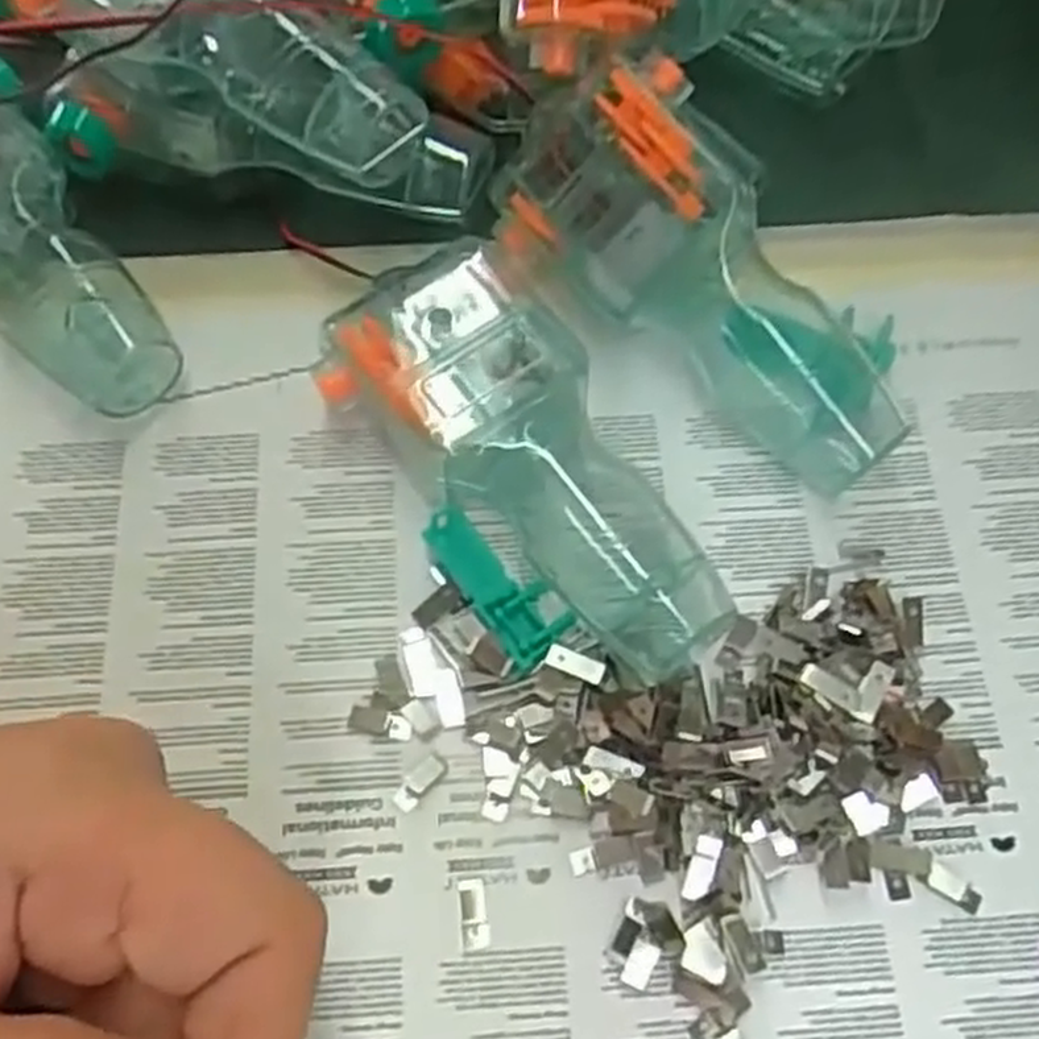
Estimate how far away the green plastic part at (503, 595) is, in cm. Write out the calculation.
Opposite edges: (430, 520), (551, 645)
Physical size: about 4.2 cm
Size in pixels = sqrt((551 - 430)^2 + (645 - 520)^2) = 174 px
Focal length: about 1040 px
Distance from the camera = focal length * physical size / size in pixels = 1040 * 4.2 / 174 = 25.1 cm
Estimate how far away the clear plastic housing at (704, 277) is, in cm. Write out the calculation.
Opposite edges: (540, 105), (862, 475)
Physical size: about 12.9 cm
Size in pixels = sqrt((862 - 540)^2 + (475 - 105)^2) = 490 px
Distance from the camera = focal length * physical size / size in pixels = 1040 * 12.9 / 490 = 27.4 cm
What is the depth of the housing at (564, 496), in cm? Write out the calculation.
Opposite edges: (375, 284), (720, 638)
Physical size: about 12.1 cm
Size in pixels = sqrt((720 - 375)^2 + (638 - 284)^2) = 494 px
Distance from the camera = focal length * physical size / size in pixels = 1040 * 12.1 / 494 = 25.5 cm
